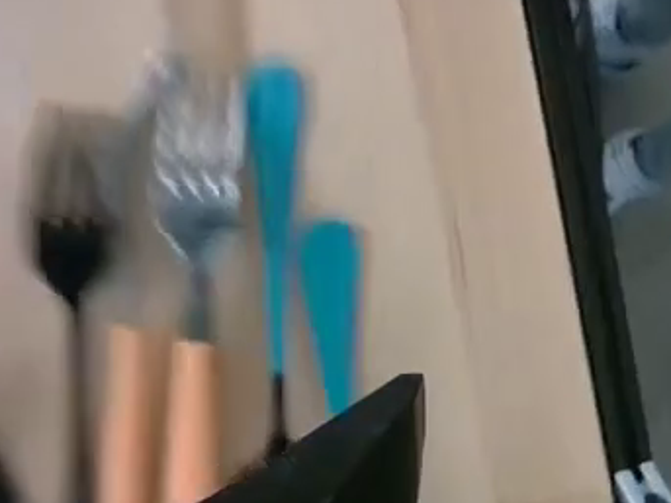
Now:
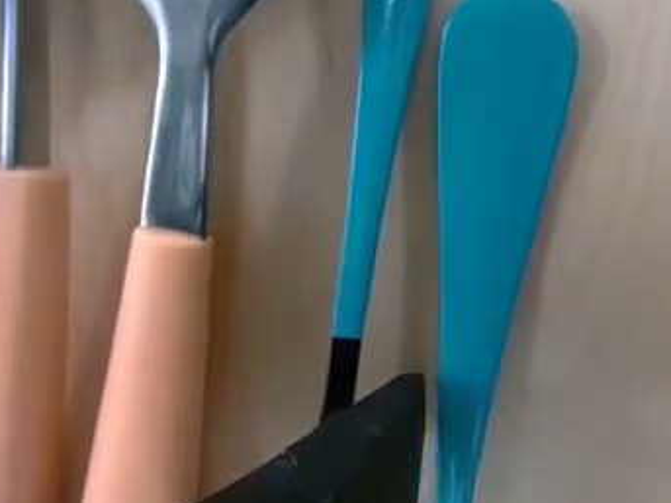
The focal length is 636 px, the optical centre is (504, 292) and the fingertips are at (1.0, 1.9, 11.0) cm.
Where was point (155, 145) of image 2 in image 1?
[183, 305]
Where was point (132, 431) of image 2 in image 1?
[185, 444]
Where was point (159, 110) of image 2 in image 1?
[184, 291]
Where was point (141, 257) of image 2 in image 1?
[179, 356]
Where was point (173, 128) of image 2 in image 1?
[190, 297]
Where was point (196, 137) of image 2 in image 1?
[200, 299]
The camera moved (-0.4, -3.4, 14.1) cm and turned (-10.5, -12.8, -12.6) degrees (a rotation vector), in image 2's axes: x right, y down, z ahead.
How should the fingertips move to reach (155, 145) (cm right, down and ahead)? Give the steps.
Same point in image 1: (183, 305)
Lens distortion: small
With the camera's turn undone = (183, 305) rotated by (10.5, 12.8, 12.6) degrees = (357, 140)
Parallax in x = 357 - 155 = 202 px
Pixels from centre = 357 - 504 = -147 px
Depth = (focal length * move right - pixels from centre * move ahead) / parallax = (636 * (-0.4) - (-147) * 14.1) / 202 = (-254.4 - (-2072.7)) / 202 = 1818.3 / 202 = 9.0 cm
Right of the camera = (x - centre x) * depth / focal length = (155 - 504) * 9.0 / 636 = -4.9 cm
Down from the camera = (y - centre y) * depth / focal length = (145 - 292) * 9.0 / 636 = -2.1 cm
From the fingertips = (right, down, depth) - fingertips = (-4.9, -2.1, 9.0) - (1.0, 1.9, 11.0) = (-5.9, -4.0, -2.0) cm
Between the fingers? no
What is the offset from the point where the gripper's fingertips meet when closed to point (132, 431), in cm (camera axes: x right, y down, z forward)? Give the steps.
Same point in image 1: (185, 444)
Lens distortion: small
With the camera's turn undone = (185, 444) rotated by (10.5, 12.8, 12.6) degrees = (340, 267)
Parallax in x = 340 - 132 = 208 px
Pixels from centre = 340 - 504 = -164 px
Depth = (focal length * move right - pixels from centre * move ahead) / parallax = (636 * (-0.4) - (-164) * 14.1) / 208 = (-254.4 - (-2312.4)) / 208 = 2058 / 208 = 9.9 cm
Right of the camera = (x - centre x) * depth / focal length = (132 - 504) * 9.9 / 636 = -5.8 cm
Down from the camera = (y - centre y) * depth / focal length = (431 - 292) * 9.9 / 636 = 2.2 cm
From the fingertips = (right, down, depth) - fingertips = (-5.8, 2.2, 9.9) - (1.0, 1.9, 11.0) = (-6.8, 0.3, -1.1) cm
Between the fingers? no
